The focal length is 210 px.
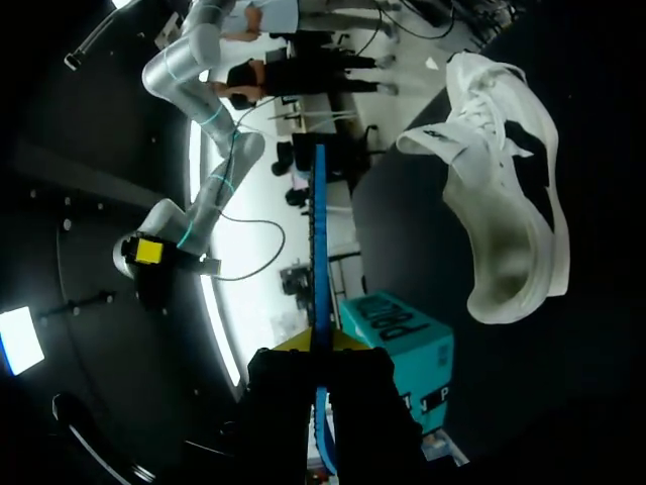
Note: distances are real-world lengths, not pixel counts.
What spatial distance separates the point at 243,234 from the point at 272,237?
0.452 meters

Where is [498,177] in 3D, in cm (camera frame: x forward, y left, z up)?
(10.8, -12.4, 5.0)

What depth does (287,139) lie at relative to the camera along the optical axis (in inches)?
122.80

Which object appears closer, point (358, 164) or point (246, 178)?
point (358, 164)

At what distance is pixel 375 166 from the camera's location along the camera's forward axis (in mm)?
585

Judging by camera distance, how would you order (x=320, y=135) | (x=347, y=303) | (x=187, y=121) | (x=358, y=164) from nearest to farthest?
1. (x=347, y=303)
2. (x=320, y=135)
3. (x=358, y=164)
4. (x=187, y=121)

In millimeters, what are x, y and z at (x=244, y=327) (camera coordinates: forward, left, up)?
(3155, 1286, -1308)

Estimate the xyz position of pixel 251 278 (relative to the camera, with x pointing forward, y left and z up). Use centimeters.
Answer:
(313.2, 109.9, -46.8)

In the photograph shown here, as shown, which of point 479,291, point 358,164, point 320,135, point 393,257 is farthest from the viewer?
point 358,164

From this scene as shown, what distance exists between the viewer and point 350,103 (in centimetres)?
256.4

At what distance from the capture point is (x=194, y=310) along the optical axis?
2.872 meters

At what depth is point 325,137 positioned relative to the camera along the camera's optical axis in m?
1.974

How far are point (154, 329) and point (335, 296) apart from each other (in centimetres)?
266.3

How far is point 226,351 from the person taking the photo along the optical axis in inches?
107.84

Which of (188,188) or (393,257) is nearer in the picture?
(393,257)

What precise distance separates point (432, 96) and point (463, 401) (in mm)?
1584

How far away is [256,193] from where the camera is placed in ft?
10.212

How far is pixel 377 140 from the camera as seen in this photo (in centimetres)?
211.8

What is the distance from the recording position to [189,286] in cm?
285.9

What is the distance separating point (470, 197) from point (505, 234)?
43 millimetres

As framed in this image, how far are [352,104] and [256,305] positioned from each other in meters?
3.342

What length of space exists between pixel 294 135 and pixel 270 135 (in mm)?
1547

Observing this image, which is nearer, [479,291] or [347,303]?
[479,291]
